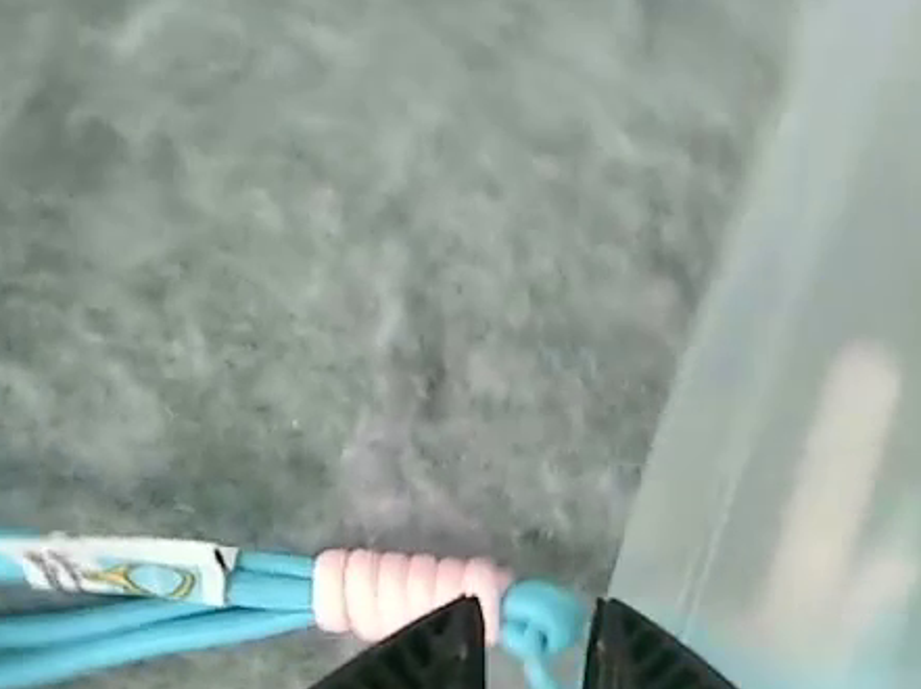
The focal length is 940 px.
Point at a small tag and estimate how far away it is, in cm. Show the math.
Position in the image: (103, 564)
Opposite edges: (2, 554), (226, 574)
Apparent size = sqrt((226 - 2)^2 + (574 - 554)^2) = 225 px
Real size: about 3.8 cm
Distance from the camera = focal length * real size / apparent size = 940 * 3.8 / 225 = 15.9 cm
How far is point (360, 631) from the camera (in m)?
0.16
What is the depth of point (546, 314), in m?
0.15
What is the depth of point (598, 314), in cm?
15.0
